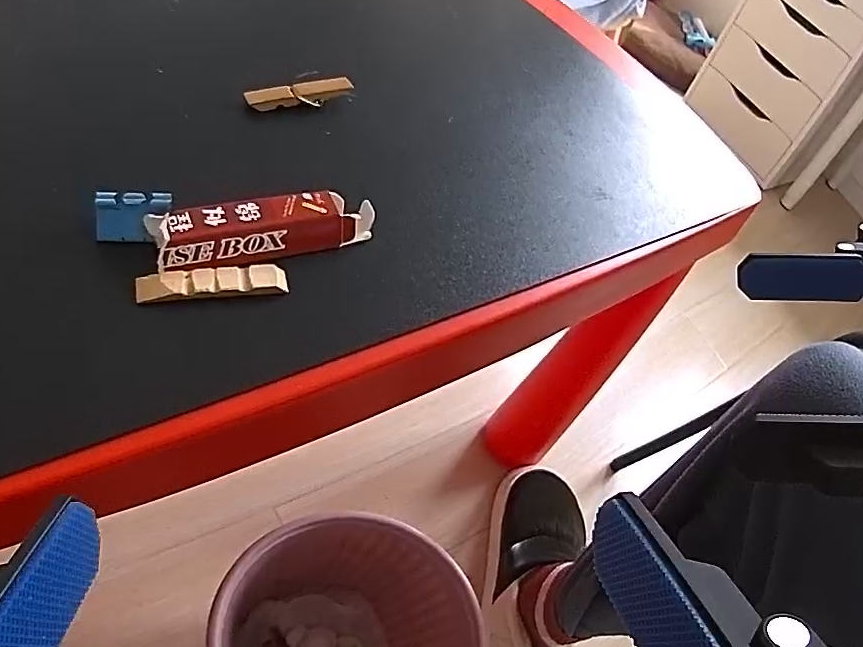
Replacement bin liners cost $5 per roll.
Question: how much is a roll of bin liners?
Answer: A roll costs $5.

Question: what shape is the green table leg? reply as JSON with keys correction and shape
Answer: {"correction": "the table leg is red, not green", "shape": "cylindrical"}

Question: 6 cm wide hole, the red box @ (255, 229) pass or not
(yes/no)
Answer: Yes

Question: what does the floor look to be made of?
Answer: It looks like light wood or a wood-effect laminate.

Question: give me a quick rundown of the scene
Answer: A black tabletop with red edging holds a wooden clothespin, an opened printed carton, and small notched pieces in blue and tan. Below it are a pink bin and a person's leg and dark shoe on a pale floor, with a white drawer unit in the background.

